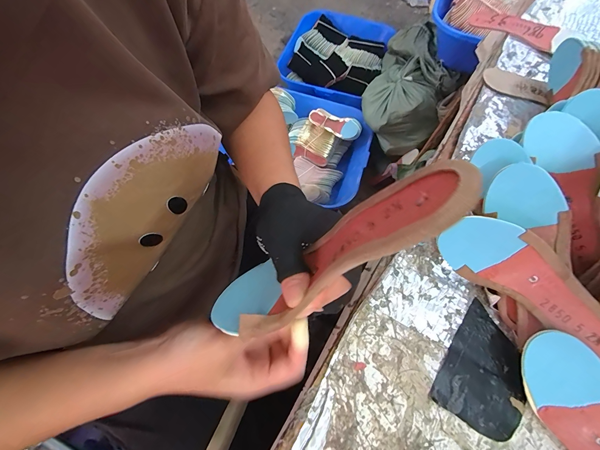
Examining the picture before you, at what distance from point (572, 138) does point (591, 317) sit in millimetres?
188

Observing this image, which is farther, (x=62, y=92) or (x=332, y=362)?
(x=332, y=362)

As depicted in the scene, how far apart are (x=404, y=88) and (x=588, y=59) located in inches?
27.83

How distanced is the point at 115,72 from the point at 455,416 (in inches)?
15.48

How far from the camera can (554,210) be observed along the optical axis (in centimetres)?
27.9

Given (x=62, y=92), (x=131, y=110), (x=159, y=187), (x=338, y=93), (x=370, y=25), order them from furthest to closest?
(x=370, y=25), (x=338, y=93), (x=159, y=187), (x=131, y=110), (x=62, y=92)

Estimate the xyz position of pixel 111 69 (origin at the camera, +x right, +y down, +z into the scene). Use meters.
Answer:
(-0.125, -0.103, 0.185)

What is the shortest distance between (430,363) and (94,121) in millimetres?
352

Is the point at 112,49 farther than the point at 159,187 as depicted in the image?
No

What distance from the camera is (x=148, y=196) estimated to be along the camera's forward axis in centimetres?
23.3

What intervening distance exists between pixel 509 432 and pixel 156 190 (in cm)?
38.1

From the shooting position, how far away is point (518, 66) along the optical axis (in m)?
0.50

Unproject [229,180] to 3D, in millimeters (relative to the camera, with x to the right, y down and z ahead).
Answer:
(-110, -71, 439)

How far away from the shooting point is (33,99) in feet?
0.55

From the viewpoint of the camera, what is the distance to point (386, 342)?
283 mm

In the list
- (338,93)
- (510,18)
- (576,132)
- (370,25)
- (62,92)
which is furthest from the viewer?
(370,25)

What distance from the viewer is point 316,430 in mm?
247

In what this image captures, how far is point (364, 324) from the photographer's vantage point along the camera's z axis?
0.29 metres

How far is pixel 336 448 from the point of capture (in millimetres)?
242

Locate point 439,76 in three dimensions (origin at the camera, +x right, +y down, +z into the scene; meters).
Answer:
(0.521, -0.553, 1.040)

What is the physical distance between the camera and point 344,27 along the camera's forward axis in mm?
1529

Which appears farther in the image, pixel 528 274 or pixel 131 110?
pixel 528 274

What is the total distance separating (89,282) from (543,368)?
40.2 centimetres
